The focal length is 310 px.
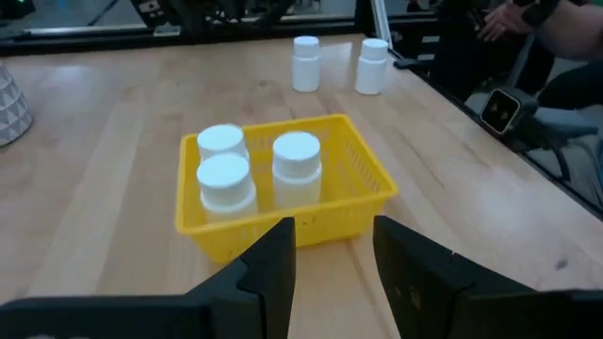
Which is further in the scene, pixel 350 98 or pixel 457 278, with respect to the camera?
pixel 350 98

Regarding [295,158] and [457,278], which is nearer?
[457,278]

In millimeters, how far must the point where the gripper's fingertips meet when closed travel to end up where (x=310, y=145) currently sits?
120

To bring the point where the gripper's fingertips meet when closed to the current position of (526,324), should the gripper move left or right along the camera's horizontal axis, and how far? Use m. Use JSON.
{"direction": "right", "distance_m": 0.020}

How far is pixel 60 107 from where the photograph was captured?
40.5 centimetres

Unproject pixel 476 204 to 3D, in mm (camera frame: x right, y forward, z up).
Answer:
(158, 277, -29)

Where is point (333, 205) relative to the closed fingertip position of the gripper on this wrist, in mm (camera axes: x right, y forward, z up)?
(9, 94, -3)

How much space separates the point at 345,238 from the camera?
24.8 cm

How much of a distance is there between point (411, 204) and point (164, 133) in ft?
0.943

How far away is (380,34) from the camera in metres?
0.616

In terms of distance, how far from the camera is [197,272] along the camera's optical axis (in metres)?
0.224

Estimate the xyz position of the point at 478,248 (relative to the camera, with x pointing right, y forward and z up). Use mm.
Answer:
(139, 241, -60)

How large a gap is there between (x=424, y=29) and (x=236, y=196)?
2.331ft

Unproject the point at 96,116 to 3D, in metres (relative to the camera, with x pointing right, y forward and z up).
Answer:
(-0.268, 0.390, 0.073)

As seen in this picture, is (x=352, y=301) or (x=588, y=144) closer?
(x=352, y=301)

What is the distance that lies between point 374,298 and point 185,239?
0.153m

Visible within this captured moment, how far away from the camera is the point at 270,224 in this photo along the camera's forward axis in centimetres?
19.9

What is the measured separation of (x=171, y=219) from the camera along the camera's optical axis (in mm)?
262

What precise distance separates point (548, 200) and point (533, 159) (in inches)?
2.63

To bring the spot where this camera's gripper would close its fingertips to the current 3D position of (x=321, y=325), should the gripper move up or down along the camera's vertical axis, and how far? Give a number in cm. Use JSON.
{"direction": "down", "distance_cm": 7.9}

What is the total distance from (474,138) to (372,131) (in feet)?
0.393

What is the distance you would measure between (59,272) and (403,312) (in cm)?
25.3

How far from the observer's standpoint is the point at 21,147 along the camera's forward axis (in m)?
0.336

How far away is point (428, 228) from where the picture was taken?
0.842 ft

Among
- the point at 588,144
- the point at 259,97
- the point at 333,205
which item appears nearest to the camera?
the point at 333,205

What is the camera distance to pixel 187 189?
0.691 ft

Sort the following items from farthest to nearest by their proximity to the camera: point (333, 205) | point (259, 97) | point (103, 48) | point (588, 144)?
point (588, 144) → point (103, 48) → point (259, 97) → point (333, 205)
